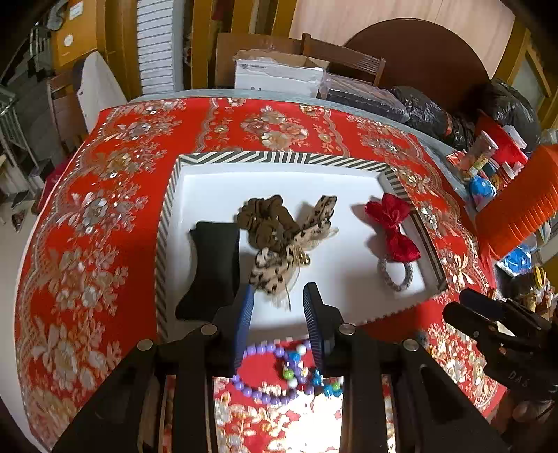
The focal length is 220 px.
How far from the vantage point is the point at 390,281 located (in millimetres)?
235

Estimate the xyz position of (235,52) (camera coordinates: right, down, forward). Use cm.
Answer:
(-18.3, -76.4, 64.7)

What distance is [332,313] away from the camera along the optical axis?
90mm

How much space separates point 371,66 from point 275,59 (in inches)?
16.83

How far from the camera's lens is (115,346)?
149 millimetres

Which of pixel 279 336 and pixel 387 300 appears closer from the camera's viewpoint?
pixel 279 336

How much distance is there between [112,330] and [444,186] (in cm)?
66.6

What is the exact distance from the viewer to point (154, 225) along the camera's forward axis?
9.04 inches

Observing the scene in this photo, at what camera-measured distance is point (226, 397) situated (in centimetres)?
15.0

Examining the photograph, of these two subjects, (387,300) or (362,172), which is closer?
(387,300)

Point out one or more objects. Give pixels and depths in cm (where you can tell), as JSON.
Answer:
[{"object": "striped-rim tray", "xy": [279, 158], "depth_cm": 28.2}, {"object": "red bow", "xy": [394, 227], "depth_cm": 25.6}, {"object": "leopard-print bow", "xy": [296, 251], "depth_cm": 22.5}, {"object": "grey hair tie", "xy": [396, 275]}, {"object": "brown scrunchie", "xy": [269, 223], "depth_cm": 22.5}, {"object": "purple bead bracelet", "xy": [272, 380]}]

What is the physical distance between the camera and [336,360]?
2.53 inches

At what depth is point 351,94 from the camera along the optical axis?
0.53 meters

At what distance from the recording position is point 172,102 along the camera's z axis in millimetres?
372

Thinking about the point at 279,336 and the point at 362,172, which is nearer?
the point at 279,336

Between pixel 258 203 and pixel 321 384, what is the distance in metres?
0.20

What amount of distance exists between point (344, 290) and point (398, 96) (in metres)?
0.82

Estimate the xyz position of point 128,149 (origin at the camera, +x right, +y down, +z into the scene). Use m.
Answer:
(-0.269, -0.151, 0.292)
